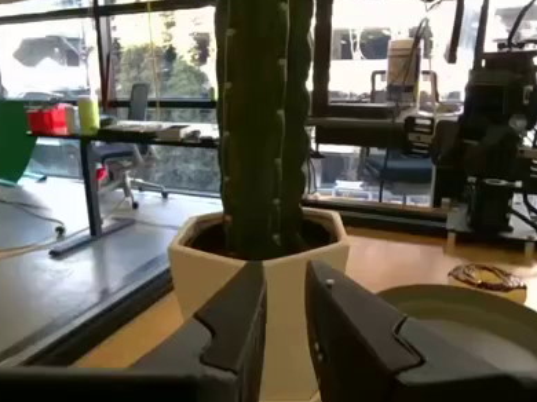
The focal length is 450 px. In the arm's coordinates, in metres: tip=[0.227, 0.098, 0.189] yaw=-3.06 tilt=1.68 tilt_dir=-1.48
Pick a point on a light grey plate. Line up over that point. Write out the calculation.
Light grey plate: at (493, 326)
Going straight down, the gripper lands: below the picture
Offset right in the picture ≈ 0.234 m
Offset up in the picture ≈ 0.300 m
Picture right, in the arm's axes = (cos(yaw), sin(yaw)) = (cos(-3.06), sin(-3.06)) = (-0.997, -0.082)
Picture up, in the arm's axes = (-sin(yaw), cos(yaw)) = (0.082, -0.997)
Move = offset right × picture right + offset up × picture up = 0.234 × (-0.997, -0.082) + 0.300 × (0.082, -0.997) = (-0.209, -0.318) m
Target = tip + move = (0.227, 0.098) + (-0.209, -0.318) = (0.018, -0.220) m
Length of the move = √((-0.209)² + (-0.318)²) = 0.381 m
Lined up before the move (within 0.02 m)? 0.381 ≥ 0.02, so no
